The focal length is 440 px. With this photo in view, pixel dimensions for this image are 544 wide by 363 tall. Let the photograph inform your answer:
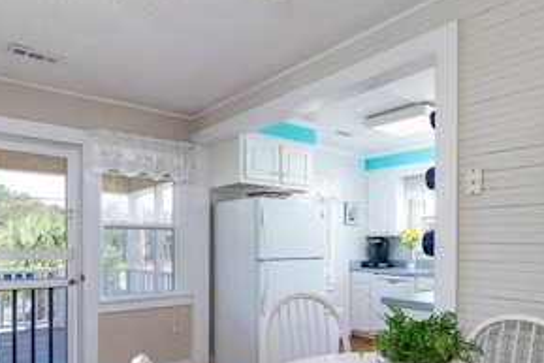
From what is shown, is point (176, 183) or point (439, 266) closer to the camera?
point (439, 266)

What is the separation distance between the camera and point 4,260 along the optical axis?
10.9ft

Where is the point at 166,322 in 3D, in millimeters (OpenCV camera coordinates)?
(-978, 1344, 3973)

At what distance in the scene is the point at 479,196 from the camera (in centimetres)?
204

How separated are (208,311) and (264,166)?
1.51 m

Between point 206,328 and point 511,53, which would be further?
point 206,328

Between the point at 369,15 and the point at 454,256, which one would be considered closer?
the point at 454,256

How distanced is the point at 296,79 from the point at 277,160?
48.1 inches

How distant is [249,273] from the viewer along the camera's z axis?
3829mm

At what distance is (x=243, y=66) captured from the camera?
3.22 metres

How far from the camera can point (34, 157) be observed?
3.60 metres

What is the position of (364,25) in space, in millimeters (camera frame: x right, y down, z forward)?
(523, -846, 2607)

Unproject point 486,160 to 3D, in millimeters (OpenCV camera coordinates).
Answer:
(987, -76, 2033)

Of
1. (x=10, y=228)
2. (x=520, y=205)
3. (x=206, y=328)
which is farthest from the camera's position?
(x=206, y=328)

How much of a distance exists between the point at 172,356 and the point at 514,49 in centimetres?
357

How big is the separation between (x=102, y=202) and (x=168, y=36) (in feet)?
5.49

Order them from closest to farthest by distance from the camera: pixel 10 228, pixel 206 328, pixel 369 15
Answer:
1. pixel 369 15
2. pixel 10 228
3. pixel 206 328

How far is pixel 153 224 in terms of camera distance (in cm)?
409

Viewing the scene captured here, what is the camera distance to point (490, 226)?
1.99 metres

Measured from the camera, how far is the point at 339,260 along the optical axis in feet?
19.2

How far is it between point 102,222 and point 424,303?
2704mm

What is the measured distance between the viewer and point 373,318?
17.8ft

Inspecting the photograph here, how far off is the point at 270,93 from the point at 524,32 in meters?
1.84
